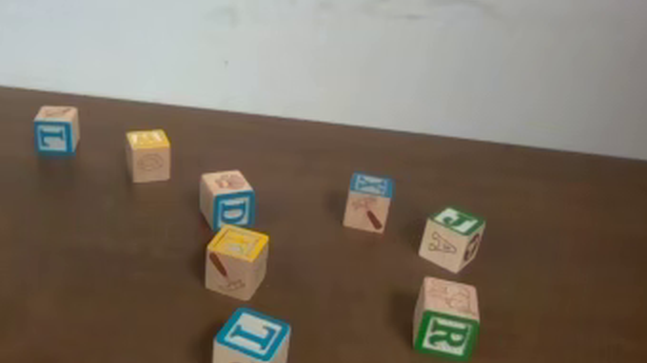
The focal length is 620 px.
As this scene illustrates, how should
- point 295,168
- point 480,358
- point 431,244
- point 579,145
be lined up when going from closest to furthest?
1. point 480,358
2. point 431,244
3. point 295,168
4. point 579,145

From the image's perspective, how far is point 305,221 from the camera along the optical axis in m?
0.46

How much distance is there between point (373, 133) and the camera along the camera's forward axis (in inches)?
24.61

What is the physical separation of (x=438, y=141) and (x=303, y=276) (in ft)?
0.90

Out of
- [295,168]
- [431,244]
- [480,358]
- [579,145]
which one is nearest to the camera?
[480,358]

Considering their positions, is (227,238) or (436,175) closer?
(227,238)

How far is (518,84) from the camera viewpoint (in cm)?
61.6

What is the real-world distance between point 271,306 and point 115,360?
9.9 cm

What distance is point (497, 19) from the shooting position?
58.5 centimetres

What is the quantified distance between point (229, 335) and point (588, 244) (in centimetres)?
31.6

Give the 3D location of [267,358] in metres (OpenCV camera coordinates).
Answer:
(-0.027, 0.084, 0.292)

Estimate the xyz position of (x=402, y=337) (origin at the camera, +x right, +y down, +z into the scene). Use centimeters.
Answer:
(4.5, 9.2, 36.9)

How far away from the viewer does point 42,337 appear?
32.2cm

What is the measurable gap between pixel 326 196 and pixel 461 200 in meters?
0.12

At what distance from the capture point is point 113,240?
0.41 meters

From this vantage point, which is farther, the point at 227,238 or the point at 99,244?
the point at 99,244

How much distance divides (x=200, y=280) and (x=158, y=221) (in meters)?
0.07

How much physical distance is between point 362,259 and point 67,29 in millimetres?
377

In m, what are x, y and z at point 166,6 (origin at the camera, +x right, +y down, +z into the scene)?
(-0.150, -0.166, 0.574)

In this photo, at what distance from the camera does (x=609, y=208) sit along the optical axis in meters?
0.55

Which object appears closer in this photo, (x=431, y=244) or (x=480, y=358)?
(x=480, y=358)

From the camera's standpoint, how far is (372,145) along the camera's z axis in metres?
0.60

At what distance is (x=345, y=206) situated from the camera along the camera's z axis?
492 mm
